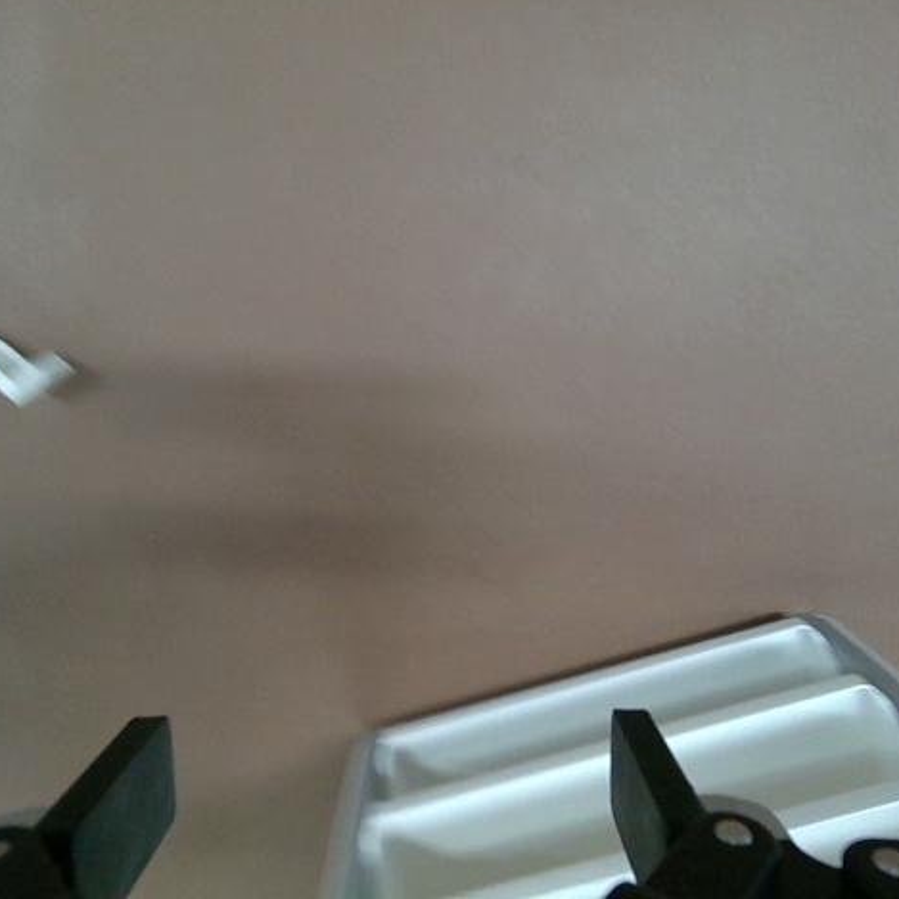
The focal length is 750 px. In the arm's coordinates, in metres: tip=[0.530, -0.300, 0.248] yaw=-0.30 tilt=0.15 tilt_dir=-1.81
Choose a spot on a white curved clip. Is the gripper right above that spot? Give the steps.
White curved clip: pixel (22, 380)
Where the gripper would land: (418, 452)
Offset right in the picture ≈ -0.199 m
Offset up in the picture ≈ 0.049 m
Picture right, in the arm's axes = (cos(yaw), sin(yaw)) = (cos(-0.30), sin(-0.30)) = (0.955, -0.296)
Picture up, in the arm's axes = (-sin(yaw), cos(yaw)) = (0.296, 0.955)
Move = offset right × picture right + offset up × picture up = -0.199 × (0.955, -0.296) + 0.049 × (0.296, 0.955) = (-0.176, 0.106) m
Goal = tip + move = (0.530, -0.300) + (-0.176, 0.106) = (0.354, -0.194) m
Distance to move = √((-0.176)² + 0.106²) = 0.205 m
Lined up (within 0.02 m)? 0.205 ≥ 0.02, so no
